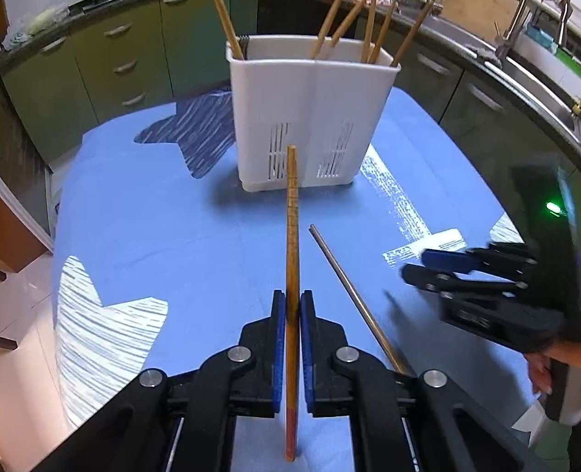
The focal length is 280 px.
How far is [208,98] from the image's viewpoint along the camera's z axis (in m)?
0.409

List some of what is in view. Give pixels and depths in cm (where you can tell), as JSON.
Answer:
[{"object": "wooden chopstick", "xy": [292, 224], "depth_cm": 13.9}, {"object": "white utensil holder", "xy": [309, 113], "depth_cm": 22.7}, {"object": "sink", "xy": [539, 89]}]

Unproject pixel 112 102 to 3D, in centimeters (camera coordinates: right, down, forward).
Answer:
(-98.2, -72.7, 119.6)

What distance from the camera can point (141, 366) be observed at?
0.670 ft

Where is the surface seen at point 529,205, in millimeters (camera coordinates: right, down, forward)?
(126, -15, 108)

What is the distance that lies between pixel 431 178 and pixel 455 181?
4.5 cm

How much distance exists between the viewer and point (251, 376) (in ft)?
0.237

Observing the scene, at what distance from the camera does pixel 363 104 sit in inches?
8.84

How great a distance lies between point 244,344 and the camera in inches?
3.40

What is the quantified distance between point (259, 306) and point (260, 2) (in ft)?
4.535

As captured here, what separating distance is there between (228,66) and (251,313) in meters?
1.753

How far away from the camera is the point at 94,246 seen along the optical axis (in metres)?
0.259

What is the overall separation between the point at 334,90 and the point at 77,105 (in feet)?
5.052

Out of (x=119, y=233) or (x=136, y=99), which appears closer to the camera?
(x=119, y=233)

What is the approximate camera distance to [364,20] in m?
0.705

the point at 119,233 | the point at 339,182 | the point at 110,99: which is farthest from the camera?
the point at 110,99

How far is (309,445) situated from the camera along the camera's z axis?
0.603ft

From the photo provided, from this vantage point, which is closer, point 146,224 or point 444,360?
point 444,360
